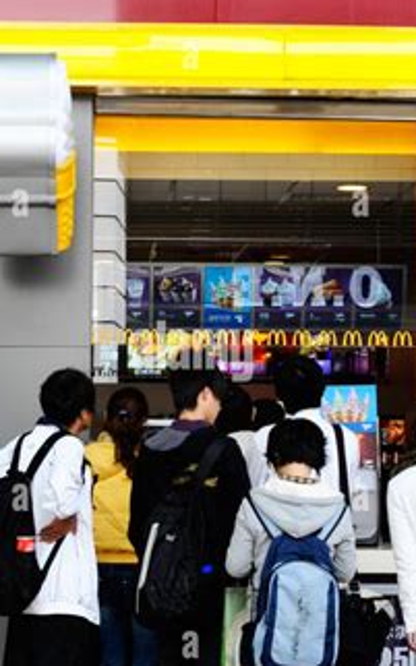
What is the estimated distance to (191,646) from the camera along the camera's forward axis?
21.6 feet

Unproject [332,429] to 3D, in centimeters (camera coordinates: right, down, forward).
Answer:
(53, 41, 711)

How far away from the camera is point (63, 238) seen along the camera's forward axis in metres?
7.61

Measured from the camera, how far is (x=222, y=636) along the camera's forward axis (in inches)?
255

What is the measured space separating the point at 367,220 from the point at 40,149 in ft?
6.64

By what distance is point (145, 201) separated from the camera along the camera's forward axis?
8.23m

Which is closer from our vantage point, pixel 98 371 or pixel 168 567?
pixel 168 567

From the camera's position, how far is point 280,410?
25.3ft

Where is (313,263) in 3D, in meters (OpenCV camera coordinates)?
(0.53, -0.35, 8.41)

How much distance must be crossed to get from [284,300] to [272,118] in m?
0.91

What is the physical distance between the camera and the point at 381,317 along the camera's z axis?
27.3 feet

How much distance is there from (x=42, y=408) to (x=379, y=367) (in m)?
1.91

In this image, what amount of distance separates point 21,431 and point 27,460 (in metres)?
1.23

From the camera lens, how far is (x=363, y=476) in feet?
27.4

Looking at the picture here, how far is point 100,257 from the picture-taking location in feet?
26.3

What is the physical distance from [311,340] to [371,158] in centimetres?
96

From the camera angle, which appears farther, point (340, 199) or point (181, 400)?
point (340, 199)

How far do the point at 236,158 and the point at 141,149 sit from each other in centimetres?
49

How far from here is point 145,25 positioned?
26.0 ft

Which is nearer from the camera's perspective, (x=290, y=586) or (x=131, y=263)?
(x=290, y=586)

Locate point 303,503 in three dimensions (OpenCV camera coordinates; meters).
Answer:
(0.36, 0.64, 6.19)
